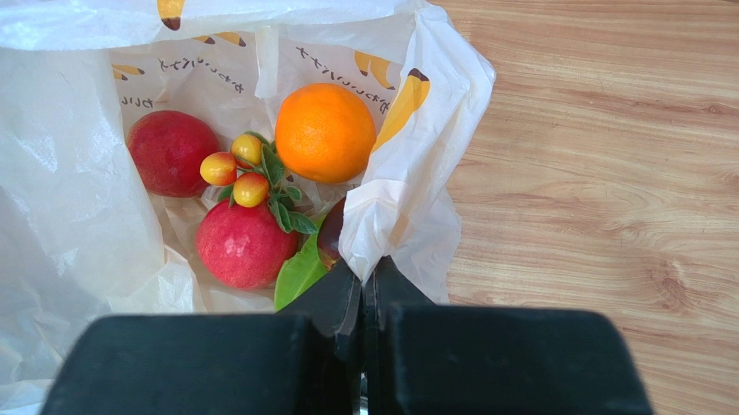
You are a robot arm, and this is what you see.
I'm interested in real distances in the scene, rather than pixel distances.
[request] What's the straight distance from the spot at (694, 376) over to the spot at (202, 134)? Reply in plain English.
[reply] A string stretched from the spot at (694, 376) to the spot at (202, 134) would measure 43.7 cm.
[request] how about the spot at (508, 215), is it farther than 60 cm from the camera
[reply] no
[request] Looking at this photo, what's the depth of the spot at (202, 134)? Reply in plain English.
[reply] The distance between the lens and the spot at (202, 134) is 31.2 cm.
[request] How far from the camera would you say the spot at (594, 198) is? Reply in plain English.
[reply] The distance from the camera to the spot at (594, 198) is 30.4 cm.
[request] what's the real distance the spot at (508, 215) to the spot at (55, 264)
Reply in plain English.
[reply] The direct distance between the spot at (508, 215) and the spot at (55, 264) works out to 32.9 cm.
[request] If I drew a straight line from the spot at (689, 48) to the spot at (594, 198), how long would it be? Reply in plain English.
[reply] The spot at (689, 48) and the spot at (594, 198) sit about 14.3 cm from each other.
